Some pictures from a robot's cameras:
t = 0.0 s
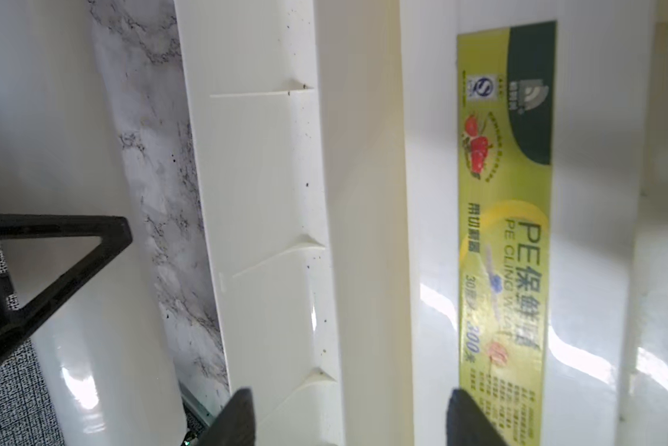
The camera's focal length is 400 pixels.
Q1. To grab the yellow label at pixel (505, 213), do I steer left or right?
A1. right

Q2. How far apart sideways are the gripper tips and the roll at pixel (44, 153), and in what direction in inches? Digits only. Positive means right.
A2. -6.4

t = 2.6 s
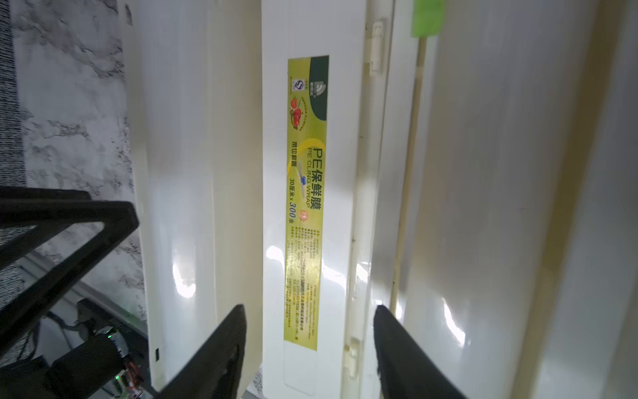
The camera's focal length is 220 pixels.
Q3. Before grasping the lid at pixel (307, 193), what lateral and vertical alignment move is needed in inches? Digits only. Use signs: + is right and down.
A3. [-0.1, -1.3]

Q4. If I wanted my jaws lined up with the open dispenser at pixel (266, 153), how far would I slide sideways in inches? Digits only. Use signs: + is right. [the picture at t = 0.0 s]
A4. -2.0

